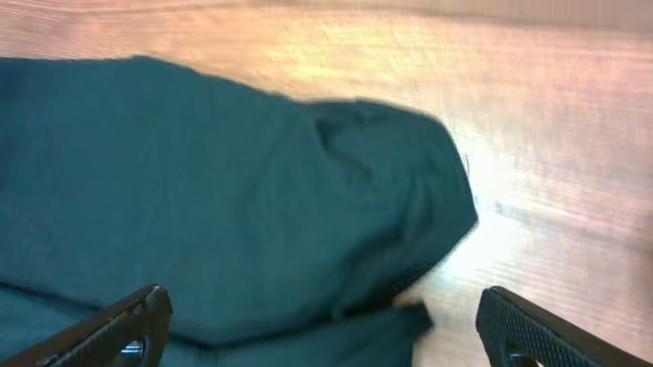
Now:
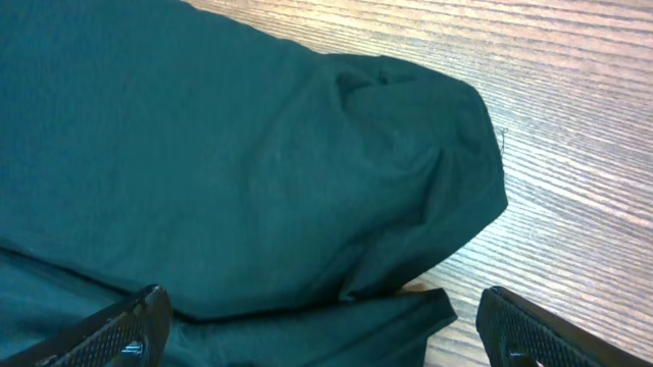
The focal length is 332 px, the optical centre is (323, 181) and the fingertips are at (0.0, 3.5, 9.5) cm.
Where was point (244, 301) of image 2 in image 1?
[249, 324]
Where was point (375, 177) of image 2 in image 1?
[358, 206]
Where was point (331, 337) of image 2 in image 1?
[328, 351]
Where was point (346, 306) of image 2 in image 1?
[339, 322]
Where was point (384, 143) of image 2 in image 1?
[363, 175]
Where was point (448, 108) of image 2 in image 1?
[417, 141]
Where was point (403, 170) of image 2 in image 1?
[382, 198]
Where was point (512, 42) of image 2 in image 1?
[470, 76]
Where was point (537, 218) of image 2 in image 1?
[507, 228]
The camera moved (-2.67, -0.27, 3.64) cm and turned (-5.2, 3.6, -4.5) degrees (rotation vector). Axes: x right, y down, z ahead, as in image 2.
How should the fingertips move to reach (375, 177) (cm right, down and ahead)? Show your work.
In image 1: (358, 206)
Lens distortion: small
Corrected for the turn = (358, 206) rotated by (5.2, -3.6, 4.5) degrees = (336, 178)
Disparity in x = 336 − 375 = -39 px
Pixels from centre = 336 − 323 = 13 px
Depth = (focal length × move right − pixels from centre × move ahead) ÷ disparity = (332 × (-2.67) − 13 × 3.64) ÷ (-39) = (-886.44 − 47.32) ÷ (-39) = -933.76 ÷ (-39) = 23.9 cm
Right of the camera = (x − centre x) × depth ÷ focal length = (375 − 323) × 23.9 ÷ 332 = 3.7 cm
Down from the camera = (y − centre y) × depth ÷ focal length = (177 − 181) × 23.9 ÷ 332 = -0.3 cm
From the fingertips = (right, down, depth) − fingertips = (3.7, -0.3, 23.9) − (0.0, 3.5, 9.5) = (3.7, -3.8, 14.4) cm
Is that point where the fingertips would close? no
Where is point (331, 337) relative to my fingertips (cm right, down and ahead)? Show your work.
In image 1: (328, 351)
Lens distortion: small
Corrected for the turn = (328, 351) rotated by (5.2, -3.6, 4.5) degrees = (296, 314)
Disparity in x = 296 − 331 = -35 px
Pixels from centre = 296 − 323 = -27 px
Depth = (focal length × move right − pixels from centre × move ahead) ÷ disparity = (332 × (-2.67) − (-27) × 3.64) ÷ (-35) = (-886.44 − (-98.28)) ÷ (-35) = -788.16 ÷ (-35) = 22.5 cm
Right of the camera = (x − centre x) × depth ÷ focal length = (331 − 323) × 22.5 ÷ 332 = 0.5 cm
Down from the camera = (y − centre y) × depth ÷ focal length = (337 − 181) × 22.5 ÷ 332 = 10.6 cm
From the fingertips = (right, down, depth) − fingertips = (0.5, 10.6, 22.5) − (0.0, 3.5, 9.5) = (0.5, 7.1, 13.0) cm
Is that point where the fingertips would close? no
